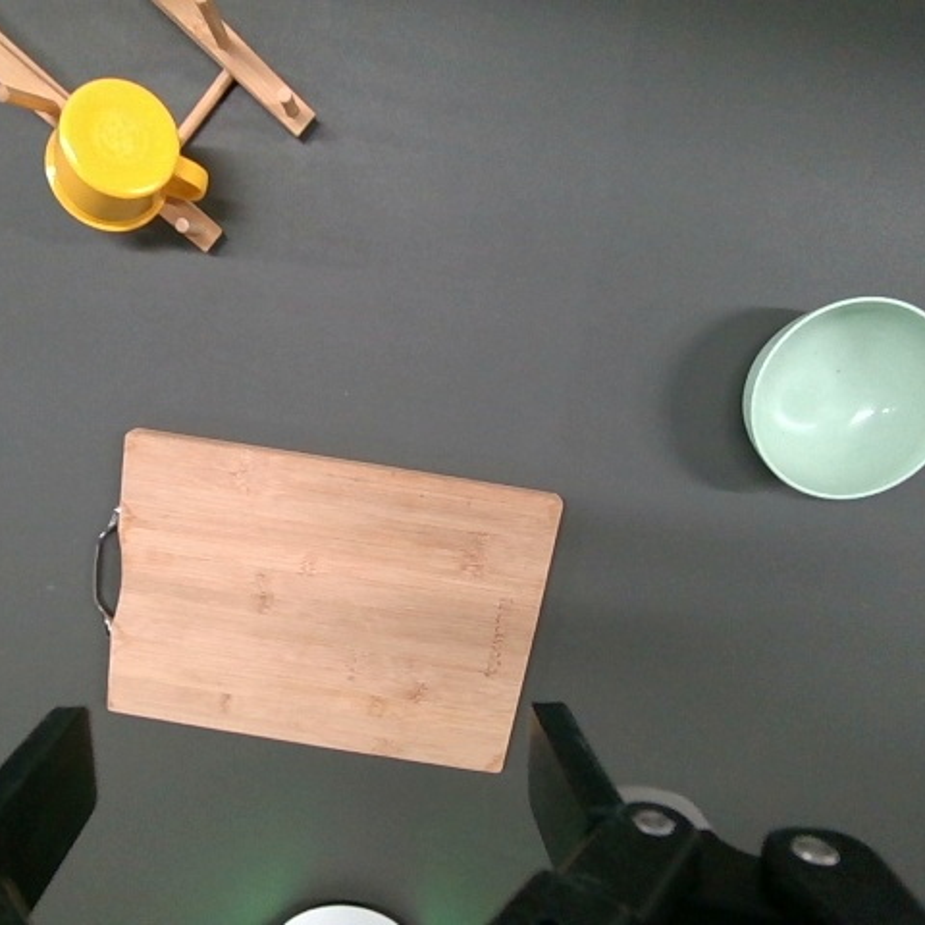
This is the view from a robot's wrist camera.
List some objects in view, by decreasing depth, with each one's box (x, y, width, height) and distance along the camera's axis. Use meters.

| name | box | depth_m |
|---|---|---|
| wooden cutting board | [108, 430, 455, 341] | 0.581 |
| yellow mug | [44, 79, 164, 152] | 0.423 |

